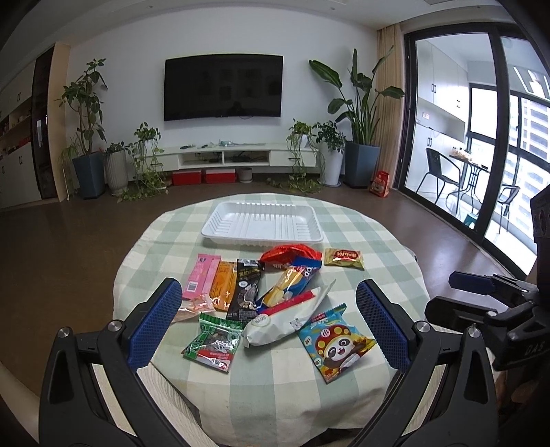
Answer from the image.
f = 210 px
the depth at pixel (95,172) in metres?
~1.82 m.

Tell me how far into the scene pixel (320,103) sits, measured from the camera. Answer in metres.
~2.27 m.

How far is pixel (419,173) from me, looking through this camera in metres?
~2.42 m.

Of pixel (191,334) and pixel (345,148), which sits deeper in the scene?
Pixel (345,148).

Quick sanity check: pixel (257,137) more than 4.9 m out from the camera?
No.

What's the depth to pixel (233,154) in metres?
~2.36 m.

